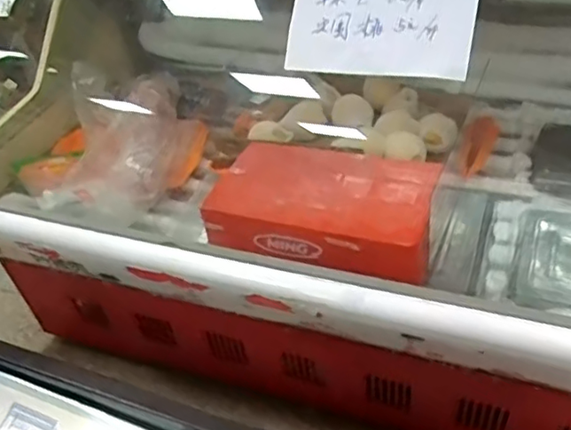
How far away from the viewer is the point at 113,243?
1.17m

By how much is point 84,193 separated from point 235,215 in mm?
410

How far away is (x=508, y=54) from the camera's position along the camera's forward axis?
4.652 ft

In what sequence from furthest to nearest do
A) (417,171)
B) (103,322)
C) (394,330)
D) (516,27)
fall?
(103,322) → (516,27) → (417,171) → (394,330)

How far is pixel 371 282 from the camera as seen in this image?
104.2 cm

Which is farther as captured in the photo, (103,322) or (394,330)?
(103,322)

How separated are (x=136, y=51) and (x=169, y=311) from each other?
0.74 m

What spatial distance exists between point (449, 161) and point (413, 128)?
144 millimetres

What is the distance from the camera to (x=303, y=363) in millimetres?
1390

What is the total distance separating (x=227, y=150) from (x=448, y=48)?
64.9cm

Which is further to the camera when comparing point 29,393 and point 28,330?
point 28,330

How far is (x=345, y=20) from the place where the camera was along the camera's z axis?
0.95m

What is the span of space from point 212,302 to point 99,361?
24.07 inches

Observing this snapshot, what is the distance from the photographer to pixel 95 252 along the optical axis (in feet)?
3.87

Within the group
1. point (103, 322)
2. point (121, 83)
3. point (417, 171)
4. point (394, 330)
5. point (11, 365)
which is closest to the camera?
point (11, 365)

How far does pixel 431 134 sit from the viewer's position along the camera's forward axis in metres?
1.33

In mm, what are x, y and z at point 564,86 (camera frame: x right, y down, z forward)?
(674, -310, 1482)

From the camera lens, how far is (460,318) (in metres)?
0.99

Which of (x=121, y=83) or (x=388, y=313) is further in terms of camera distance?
(x=121, y=83)

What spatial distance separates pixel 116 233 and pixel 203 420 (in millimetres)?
594

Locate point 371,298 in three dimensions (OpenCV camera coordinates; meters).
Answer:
(0.144, 0.139, 1.030)

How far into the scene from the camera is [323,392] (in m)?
1.42

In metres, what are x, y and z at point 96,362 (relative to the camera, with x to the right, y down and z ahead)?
(-0.502, 0.389, 1.627)
